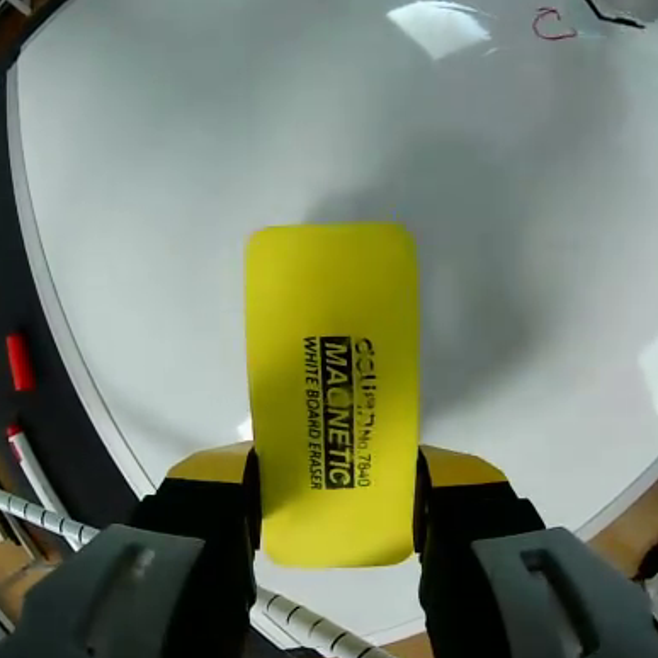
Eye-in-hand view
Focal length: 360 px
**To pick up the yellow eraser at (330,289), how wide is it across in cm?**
4.3 cm

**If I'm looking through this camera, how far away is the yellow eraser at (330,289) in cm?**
8.9 cm

